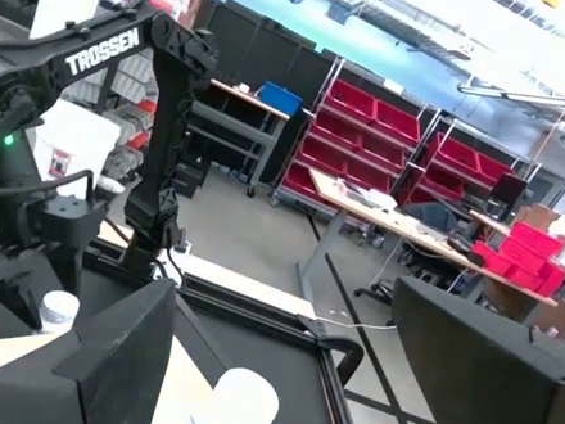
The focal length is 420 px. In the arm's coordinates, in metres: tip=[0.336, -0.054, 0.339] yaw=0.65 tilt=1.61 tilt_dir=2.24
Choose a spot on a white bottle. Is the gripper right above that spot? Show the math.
White bottle: pixel (231, 423)
Where the gripper would land: below the picture
Gap right in the picture ≈ 0.040 m
Gap up in the picture ≈ 0.092 m
Picture right, in the arm's axes = (cos(yaw), sin(yaw)) = (cos(0.65), sin(0.65)) = (0.796, 0.605)
Picture up, in the arm's axes = (-sin(yaw), cos(yaw)) = (-0.605, 0.796)
Move = gap right · picture right + gap up · picture up = 0.040 · (0.796, 0.605) + 0.092 · (-0.605, 0.796) = (-0.024, 0.097) m
Goal = tip + move = (0.336, -0.054) + (-0.024, 0.097) = (0.312, 0.043) m
Length of the move = √((-0.024)² + 0.097²) = 0.100 m
Lined up (within 0.02 m)? 0.100 ≥ 0.02, so no
